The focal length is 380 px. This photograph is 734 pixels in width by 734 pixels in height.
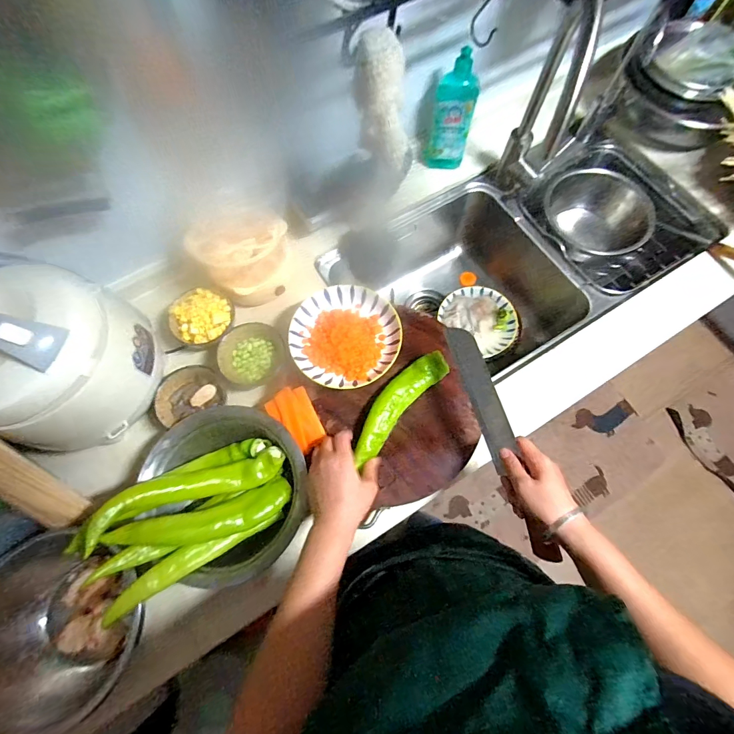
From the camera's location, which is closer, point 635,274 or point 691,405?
point 635,274

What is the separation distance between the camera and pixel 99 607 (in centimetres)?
53.0

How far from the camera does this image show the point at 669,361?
138.6cm

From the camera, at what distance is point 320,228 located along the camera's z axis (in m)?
0.74

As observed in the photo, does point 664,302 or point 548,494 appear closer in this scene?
point 548,494

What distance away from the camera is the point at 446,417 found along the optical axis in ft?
1.92

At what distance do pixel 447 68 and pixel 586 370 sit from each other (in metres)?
0.64

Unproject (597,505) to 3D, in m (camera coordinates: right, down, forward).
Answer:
(0.799, 0.481, 1.325)

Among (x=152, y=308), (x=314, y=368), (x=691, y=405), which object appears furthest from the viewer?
(x=691, y=405)

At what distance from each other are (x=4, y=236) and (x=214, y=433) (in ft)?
1.28

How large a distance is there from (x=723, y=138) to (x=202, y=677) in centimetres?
165.7

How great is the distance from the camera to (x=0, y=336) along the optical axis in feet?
1.35

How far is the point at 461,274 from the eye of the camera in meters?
0.93

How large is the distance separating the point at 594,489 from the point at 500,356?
837mm

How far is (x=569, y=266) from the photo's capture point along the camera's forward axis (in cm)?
74.5

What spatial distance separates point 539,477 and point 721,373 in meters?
1.44

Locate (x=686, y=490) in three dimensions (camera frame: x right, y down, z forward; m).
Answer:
(1.103, 0.427, 1.321)

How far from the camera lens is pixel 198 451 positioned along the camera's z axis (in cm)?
60.3

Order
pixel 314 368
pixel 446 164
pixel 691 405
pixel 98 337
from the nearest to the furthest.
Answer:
pixel 98 337
pixel 314 368
pixel 446 164
pixel 691 405

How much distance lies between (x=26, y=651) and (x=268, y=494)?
387 millimetres

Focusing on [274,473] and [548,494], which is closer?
[548,494]

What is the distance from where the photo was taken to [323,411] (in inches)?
23.20

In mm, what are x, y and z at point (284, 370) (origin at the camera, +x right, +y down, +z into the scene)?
(-144, 6, 664)
